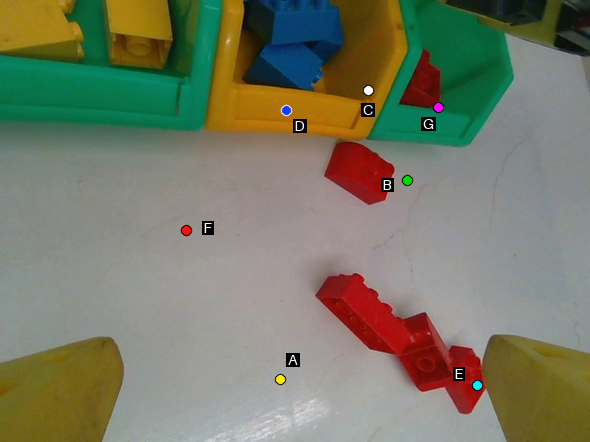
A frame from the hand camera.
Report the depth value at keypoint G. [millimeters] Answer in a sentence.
Relative to the camera, keypoint G sits at a depth of 339mm.
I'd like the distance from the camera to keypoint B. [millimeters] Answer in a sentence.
In this image, the depth of keypoint B is roughly 324mm.
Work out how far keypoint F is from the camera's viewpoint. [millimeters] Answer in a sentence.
Looking through the camera, keypoint F is about 222mm away.
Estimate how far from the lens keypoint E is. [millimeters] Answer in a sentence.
The range from the camera to keypoint E is 296mm.
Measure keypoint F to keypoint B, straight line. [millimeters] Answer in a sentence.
Measured point to point, keypoint F and keypoint B are 201mm apart.
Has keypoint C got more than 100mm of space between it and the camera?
Yes
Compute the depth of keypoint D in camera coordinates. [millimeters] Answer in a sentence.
Keypoint D lies at roughly 223mm from the camera.
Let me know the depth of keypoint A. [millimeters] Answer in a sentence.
In this image, the depth of keypoint A is roughly 236mm.
